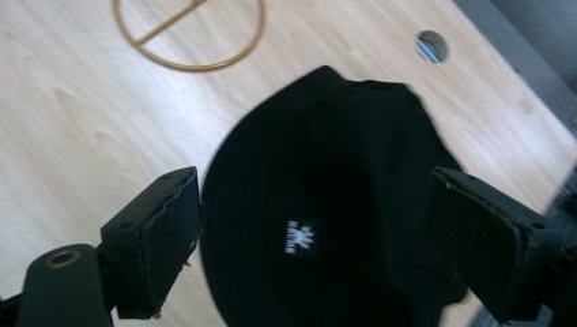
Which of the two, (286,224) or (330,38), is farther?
(330,38)

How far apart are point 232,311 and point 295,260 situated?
0.072 meters

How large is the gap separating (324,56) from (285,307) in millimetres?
274

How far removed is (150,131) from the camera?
0.932 feet

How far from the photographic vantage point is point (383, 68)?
1.211ft

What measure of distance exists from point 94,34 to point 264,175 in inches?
8.71

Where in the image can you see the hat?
[327, 156]

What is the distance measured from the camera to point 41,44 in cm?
28.1

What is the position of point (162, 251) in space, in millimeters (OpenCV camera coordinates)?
(-30, 21, 71)

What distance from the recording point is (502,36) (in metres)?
1.326

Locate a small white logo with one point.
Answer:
(304, 239)

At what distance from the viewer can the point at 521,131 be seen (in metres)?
0.401

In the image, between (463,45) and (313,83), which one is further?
(463,45)

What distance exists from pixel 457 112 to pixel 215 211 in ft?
1.068

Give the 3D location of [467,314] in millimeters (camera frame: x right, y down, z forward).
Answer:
(197, 165, 322)

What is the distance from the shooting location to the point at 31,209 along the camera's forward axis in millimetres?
250

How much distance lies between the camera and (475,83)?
0.398 meters

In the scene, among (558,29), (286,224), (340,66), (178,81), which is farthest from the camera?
(558,29)

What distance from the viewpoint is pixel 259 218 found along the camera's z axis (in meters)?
0.278
